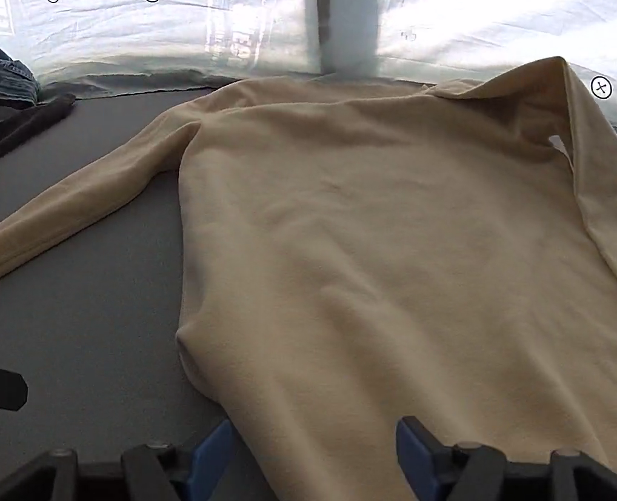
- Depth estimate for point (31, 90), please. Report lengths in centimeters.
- approx. 60.4cm
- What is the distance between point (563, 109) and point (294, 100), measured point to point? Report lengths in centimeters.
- approx. 27.5cm
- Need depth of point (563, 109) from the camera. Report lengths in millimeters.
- approx. 335mm
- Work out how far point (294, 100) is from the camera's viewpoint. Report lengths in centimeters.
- approx. 47.6cm
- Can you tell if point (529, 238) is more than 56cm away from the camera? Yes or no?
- no
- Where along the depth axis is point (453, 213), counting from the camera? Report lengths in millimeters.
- approx. 316mm
